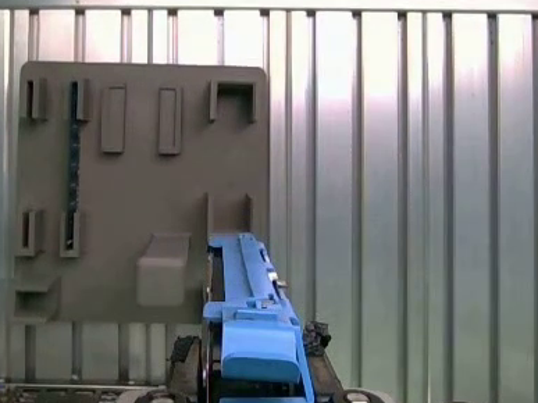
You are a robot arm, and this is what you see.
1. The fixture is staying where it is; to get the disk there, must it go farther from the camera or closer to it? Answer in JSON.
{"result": "farther"}
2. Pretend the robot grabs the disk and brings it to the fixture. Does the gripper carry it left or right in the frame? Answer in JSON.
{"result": "left"}
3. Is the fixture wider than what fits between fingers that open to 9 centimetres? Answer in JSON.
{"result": true}
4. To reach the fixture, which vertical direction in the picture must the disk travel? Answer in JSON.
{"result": "up"}
